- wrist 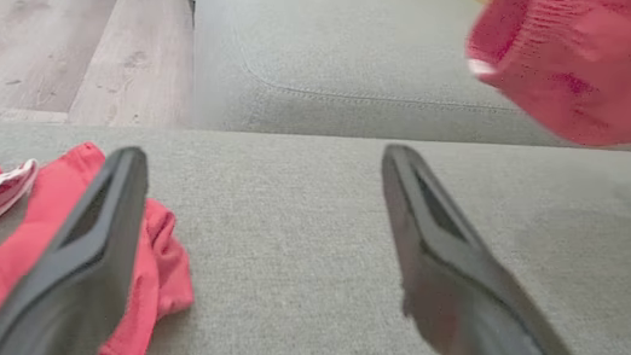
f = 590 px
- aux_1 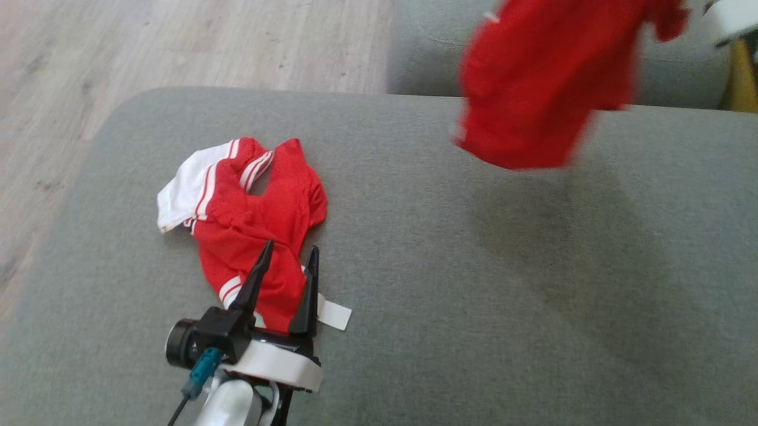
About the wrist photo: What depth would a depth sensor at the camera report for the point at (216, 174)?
about 36.5 cm
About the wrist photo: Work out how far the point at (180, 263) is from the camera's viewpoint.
about 26.9 cm
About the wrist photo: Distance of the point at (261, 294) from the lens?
about 27.4 cm
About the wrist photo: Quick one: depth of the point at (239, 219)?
about 32.3 cm
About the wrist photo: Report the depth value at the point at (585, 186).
about 44.1 cm
